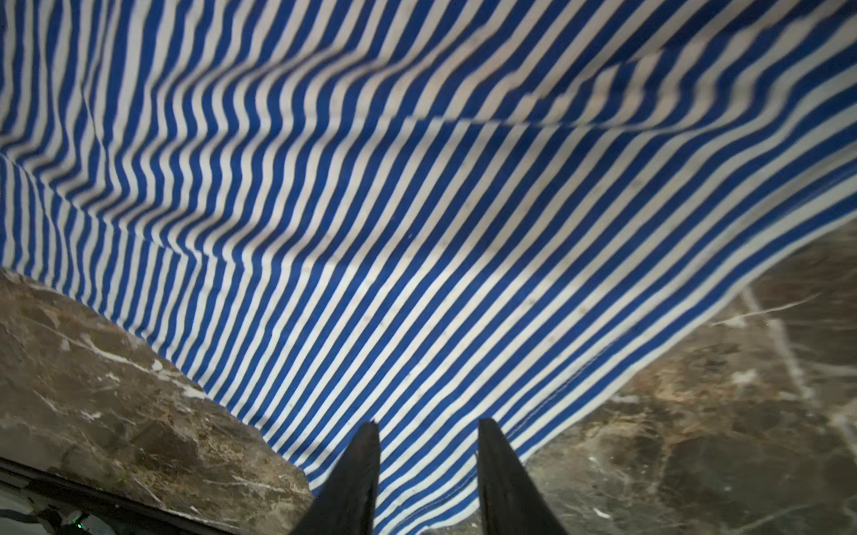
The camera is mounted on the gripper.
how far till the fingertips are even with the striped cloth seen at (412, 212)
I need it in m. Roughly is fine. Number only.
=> 0.07
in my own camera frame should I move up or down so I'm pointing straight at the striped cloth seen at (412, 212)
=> up
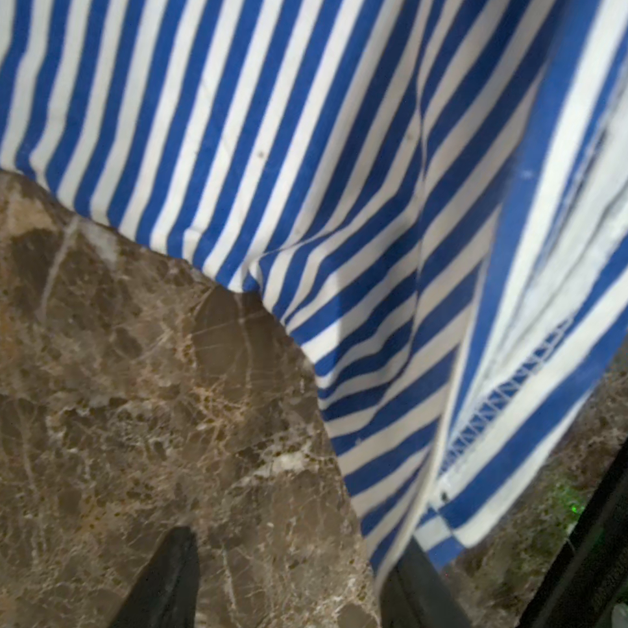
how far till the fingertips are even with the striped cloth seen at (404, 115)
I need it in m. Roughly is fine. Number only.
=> 0.06
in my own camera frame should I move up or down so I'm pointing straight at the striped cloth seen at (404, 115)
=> up
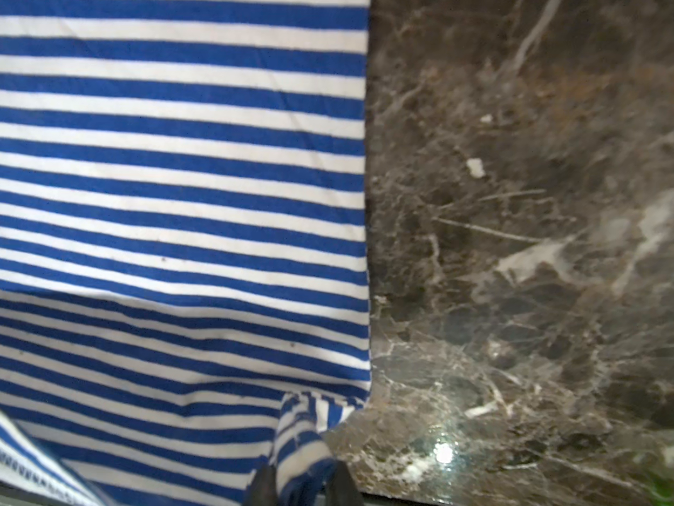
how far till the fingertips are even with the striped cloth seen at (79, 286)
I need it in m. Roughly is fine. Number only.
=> 0.06
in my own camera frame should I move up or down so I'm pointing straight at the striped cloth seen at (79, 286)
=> up
